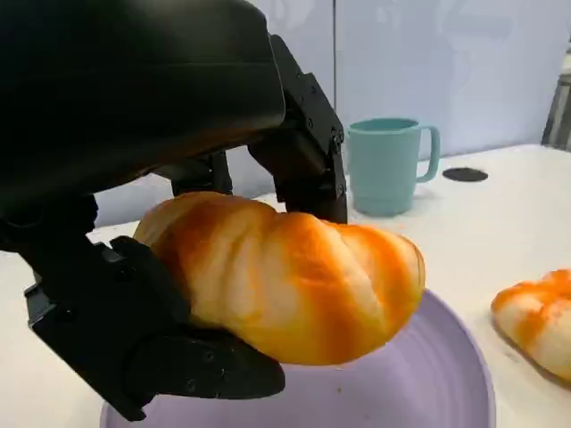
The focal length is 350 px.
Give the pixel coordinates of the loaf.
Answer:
[294,281]

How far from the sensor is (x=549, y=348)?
18.9cm

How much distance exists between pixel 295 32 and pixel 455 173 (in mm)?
284

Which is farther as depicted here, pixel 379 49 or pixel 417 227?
pixel 379 49

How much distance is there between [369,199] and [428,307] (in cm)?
18.2

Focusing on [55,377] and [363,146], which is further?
[363,146]

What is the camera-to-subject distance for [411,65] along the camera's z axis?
0.47 meters

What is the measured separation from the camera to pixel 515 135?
1.897 ft

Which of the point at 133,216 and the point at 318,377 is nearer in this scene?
the point at 318,377

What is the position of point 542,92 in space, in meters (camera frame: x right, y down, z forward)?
(0.400, -0.196, 0.549)

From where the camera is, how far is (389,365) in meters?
0.20

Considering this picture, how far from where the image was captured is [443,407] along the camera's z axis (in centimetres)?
17.6

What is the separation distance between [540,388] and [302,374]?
0.425ft

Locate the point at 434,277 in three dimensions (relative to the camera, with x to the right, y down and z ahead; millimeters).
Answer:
(115, 50, 280)

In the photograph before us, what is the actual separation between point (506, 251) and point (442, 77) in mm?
298

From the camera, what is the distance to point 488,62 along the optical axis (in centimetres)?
50.1

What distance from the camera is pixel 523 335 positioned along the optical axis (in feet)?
0.67

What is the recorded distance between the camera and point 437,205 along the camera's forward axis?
0.40 meters
